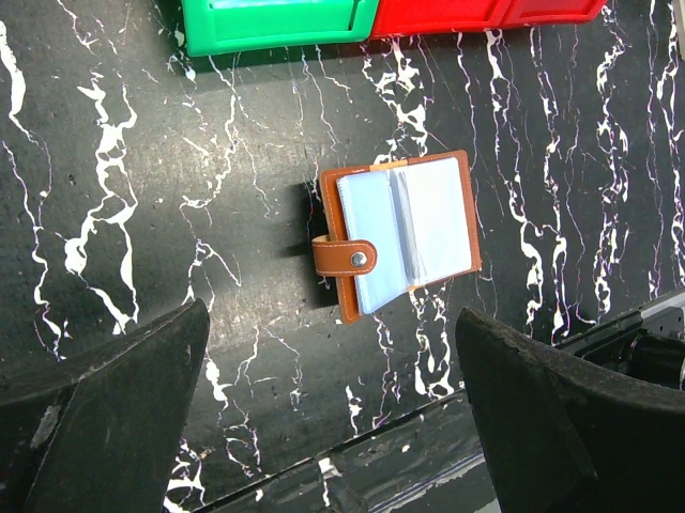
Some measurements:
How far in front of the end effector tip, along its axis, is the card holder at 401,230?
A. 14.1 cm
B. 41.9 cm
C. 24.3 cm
A
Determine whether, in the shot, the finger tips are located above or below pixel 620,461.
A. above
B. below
A
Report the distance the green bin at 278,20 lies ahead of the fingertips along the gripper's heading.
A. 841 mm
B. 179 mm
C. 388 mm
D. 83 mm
B
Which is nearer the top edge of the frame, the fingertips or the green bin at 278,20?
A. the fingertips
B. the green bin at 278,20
B
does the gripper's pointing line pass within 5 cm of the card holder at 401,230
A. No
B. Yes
A
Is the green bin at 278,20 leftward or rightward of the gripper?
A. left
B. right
A
